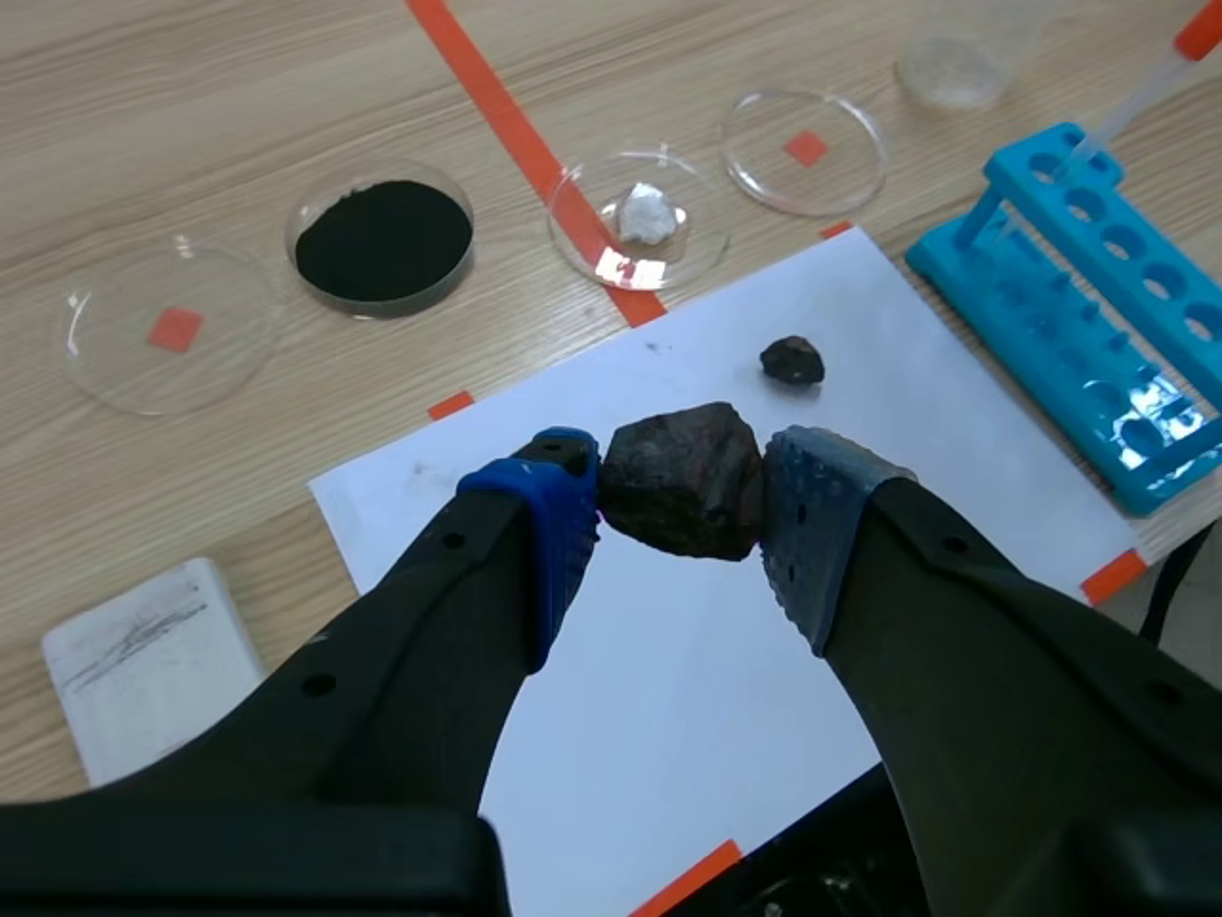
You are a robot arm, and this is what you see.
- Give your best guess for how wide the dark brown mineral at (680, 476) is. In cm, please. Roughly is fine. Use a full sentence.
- For the dark brown mineral at (680, 476), the width is 3 cm.
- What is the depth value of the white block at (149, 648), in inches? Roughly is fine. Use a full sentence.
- In camera coordinates, the white block at (149, 648) has a depth of 10 in.
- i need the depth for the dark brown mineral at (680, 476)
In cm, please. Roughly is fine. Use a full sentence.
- The estimated depth of the dark brown mineral at (680, 476) from the camera is 13 cm.
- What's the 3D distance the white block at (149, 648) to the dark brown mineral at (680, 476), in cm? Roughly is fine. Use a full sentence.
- The dark brown mineral at (680, 476) lies at a distance from the white block at (149, 648) of about 23 cm.
